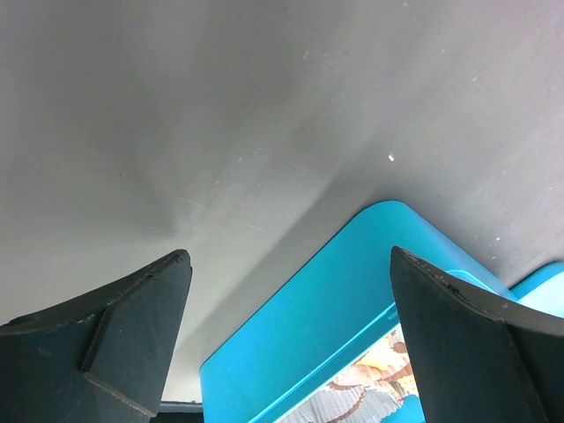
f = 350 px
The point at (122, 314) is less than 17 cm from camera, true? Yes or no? Yes.
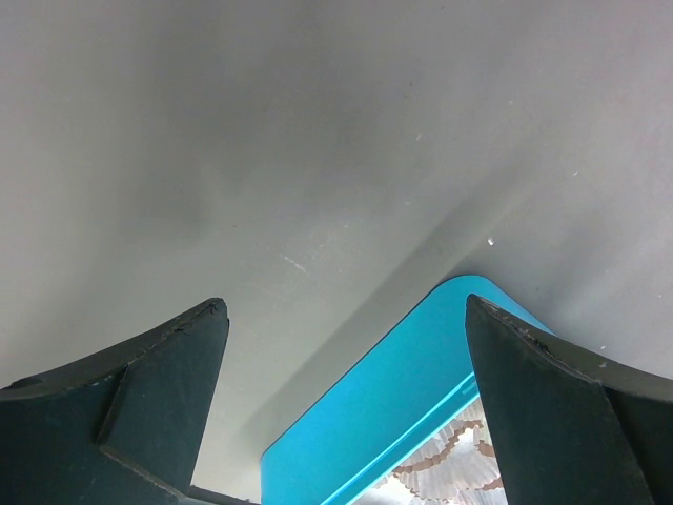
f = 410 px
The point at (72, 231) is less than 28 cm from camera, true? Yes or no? Yes.
